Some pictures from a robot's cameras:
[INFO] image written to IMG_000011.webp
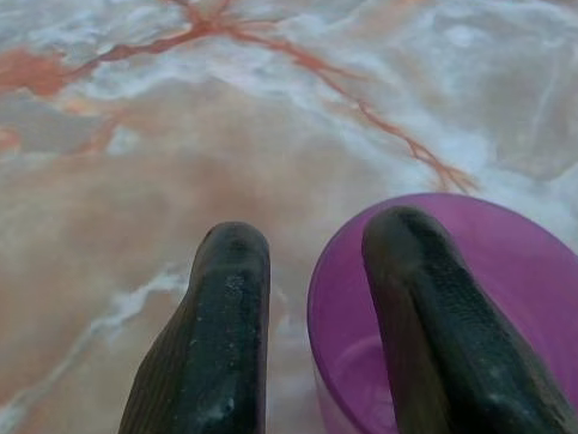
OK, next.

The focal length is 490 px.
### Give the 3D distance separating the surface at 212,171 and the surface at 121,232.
2.2 inches

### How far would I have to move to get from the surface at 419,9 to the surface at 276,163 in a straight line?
7.2 inches

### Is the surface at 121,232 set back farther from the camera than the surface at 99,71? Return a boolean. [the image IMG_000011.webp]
false

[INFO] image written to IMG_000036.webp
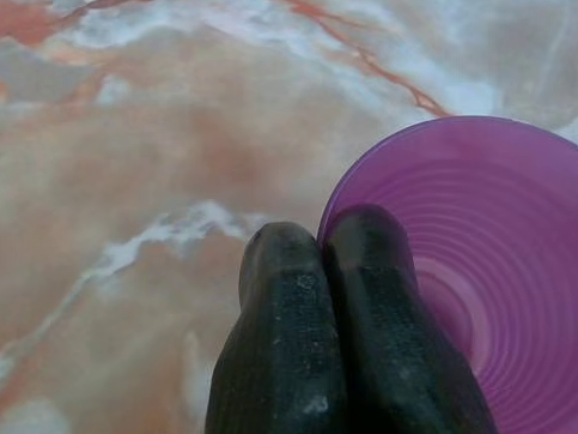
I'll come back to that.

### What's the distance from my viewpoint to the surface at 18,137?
9.4 inches

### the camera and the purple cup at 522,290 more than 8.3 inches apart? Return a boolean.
false

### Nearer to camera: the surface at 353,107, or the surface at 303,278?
the surface at 303,278

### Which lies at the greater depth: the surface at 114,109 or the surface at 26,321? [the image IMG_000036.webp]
the surface at 114,109

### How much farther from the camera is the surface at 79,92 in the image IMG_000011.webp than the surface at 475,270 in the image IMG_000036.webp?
5.7 inches

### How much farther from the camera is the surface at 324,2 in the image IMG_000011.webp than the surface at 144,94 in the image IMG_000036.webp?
3.8 inches

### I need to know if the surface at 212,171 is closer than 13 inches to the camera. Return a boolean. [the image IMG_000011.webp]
true

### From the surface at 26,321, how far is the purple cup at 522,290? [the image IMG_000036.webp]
7.0 inches

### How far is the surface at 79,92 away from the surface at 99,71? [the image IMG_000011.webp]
0.9 inches

